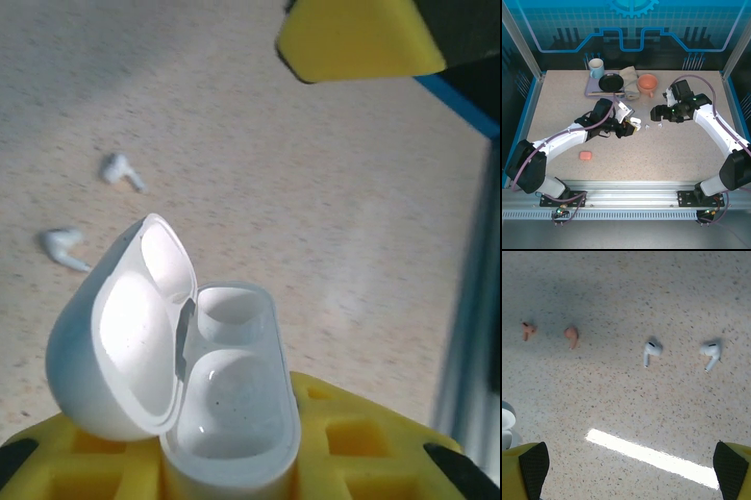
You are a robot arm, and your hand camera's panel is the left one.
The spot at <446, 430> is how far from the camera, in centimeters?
Roughly 31.4 centimeters
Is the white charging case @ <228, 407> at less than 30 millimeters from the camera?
No
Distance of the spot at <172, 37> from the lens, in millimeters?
Roughly 376 millimeters
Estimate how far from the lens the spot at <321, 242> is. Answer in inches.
Roughly 13.5 inches
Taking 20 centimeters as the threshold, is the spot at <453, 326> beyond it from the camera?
Yes
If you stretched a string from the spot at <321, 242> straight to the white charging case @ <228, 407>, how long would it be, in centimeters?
Roughly 28.6 centimeters
